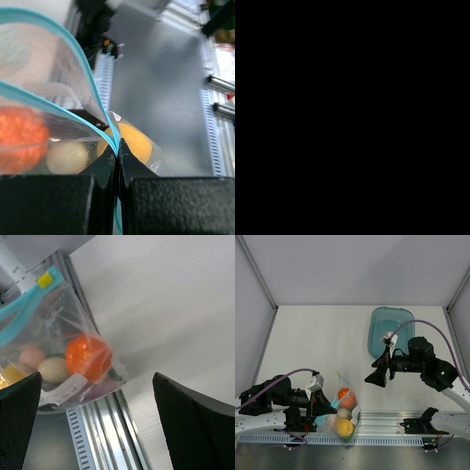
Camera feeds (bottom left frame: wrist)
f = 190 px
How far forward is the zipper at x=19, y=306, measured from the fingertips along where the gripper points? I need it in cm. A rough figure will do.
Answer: Something like 9 cm.
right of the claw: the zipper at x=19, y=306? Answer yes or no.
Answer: no
